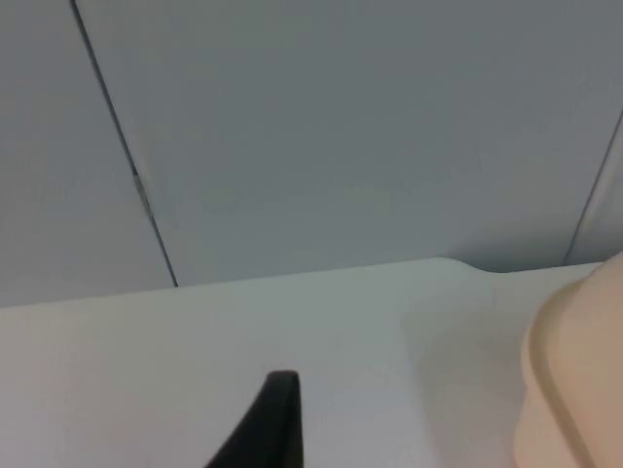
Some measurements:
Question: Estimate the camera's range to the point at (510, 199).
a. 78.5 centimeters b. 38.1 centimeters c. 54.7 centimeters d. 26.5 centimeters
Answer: c. 54.7 centimeters

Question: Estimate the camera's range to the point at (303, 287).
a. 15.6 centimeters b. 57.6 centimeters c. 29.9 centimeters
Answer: b. 57.6 centimeters

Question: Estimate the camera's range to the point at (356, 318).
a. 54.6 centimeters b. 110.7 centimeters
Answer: a. 54.6 centimeters

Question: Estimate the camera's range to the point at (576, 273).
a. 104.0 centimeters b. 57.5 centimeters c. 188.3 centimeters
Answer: b. 57.5 centimeters

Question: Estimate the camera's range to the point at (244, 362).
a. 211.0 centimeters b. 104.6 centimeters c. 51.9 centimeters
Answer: c. 51.9 centimeters

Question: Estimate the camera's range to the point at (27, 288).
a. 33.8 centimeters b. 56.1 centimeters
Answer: b. 56.1 centimeters

